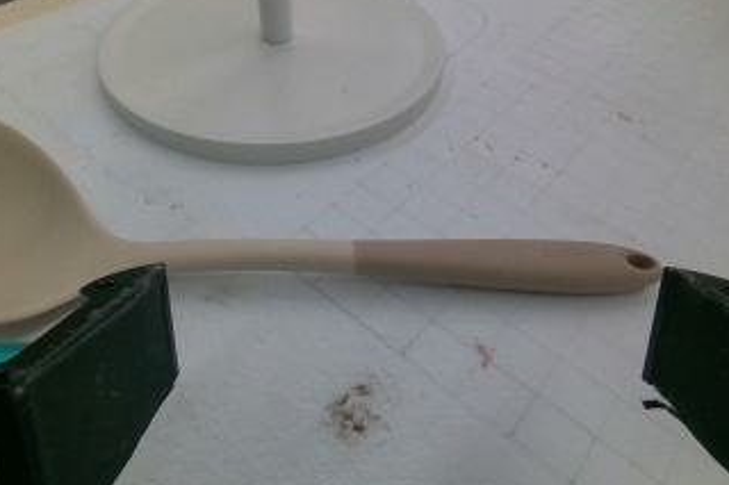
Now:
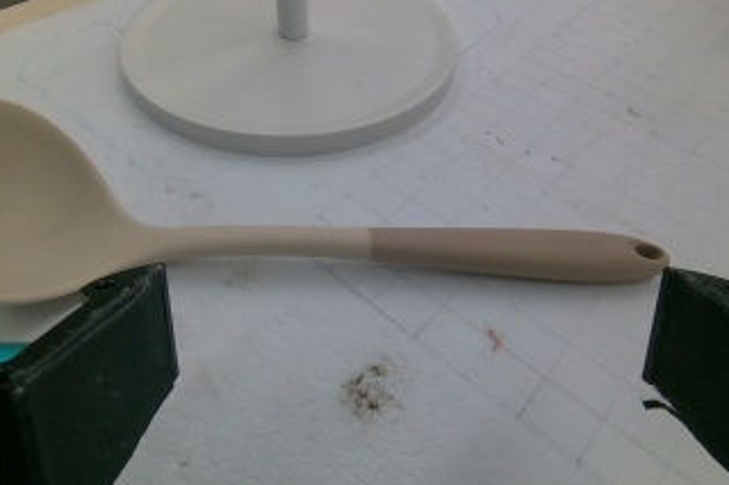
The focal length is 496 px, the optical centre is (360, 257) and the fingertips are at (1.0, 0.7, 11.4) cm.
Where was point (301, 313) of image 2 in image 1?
[283, 330]
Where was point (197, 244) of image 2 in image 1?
[176, 259]
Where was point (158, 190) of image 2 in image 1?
[136, 202]
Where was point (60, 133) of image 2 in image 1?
[32, 144]
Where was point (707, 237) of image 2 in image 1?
[700, 245]
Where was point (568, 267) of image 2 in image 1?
[559, 279]
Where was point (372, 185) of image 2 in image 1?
[358, 195]
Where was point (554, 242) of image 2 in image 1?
[545, 253]
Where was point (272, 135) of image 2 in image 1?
[254, 143]
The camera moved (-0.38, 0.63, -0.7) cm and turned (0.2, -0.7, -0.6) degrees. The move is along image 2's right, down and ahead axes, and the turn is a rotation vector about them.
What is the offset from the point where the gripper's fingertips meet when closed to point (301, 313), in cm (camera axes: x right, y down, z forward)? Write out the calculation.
Same point in image 1: (283, 330)
Lens distortion: small
With the camera's turn undone = (283, 330) rotated by (-0.2, 0.7, 0.6) degrees = (288, 331)
Shift in y = 331 - 313 = 18 px
Pixels from centre = 331 - 257 = 74 px
Depth = (focal length · move down - pixels from centre · move ahead) / shift = (496 · 0.63 - 74 · (-0.7)) / 18 = (312.48 - (-51.8)) / 18 = 364.28 / 18 = 20.2 cm
Right of the camera = (x - centre x) · depth / focal length = (301 - 360) · 20.2 / 496 = -2.4 cm
Down from the camera = (y - centre y) · depth / focal length = (313 - 257) · 20.2 / 496 = 2.3 cm
Offset = (right, down, depth) - fingertips = (-2.4, 2.3, 20.2) - (1.0, 0.7, 11.4) = (-3.4, 1.6, 8.8) cm
Between the fingers? no
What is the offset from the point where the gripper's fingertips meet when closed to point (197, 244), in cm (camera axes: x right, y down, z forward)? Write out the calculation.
Same point in image 1: (176, 259)
Lens distortion: small
With the camera's turn undone = (176, 259) rotated by (-0.2, 0.7, 0.6) degrees = (183, 259)
Shift in y = 259 - 244 = 15 px
Pixels from centre = 259 - 257 = 2 px
Depth = (focal length · move down - pixels from centre · move ahead) / shift = (496 · 0.63 - 2 · (-0.7)) / 15 = (312.48 - (-1.4)) / 15 = 313.88 / 15 = 20.9 cm
Right of the camera = (x - centre x) · depth / focal length = (197 - 360) · 20.9 / 496 = -6.9 cm
Down from the camera = (y - centre y) · depth / focal length = (244 - 257) · 20.9 / 496 = -0.5 cm
Offset = (right, down, depth) - fingertips = (-6.9, -0.5, 20.9) - (1.0, 0.7, 11.4) = (-7.9, -1.2, 9.5) cm
Between the fingers? no
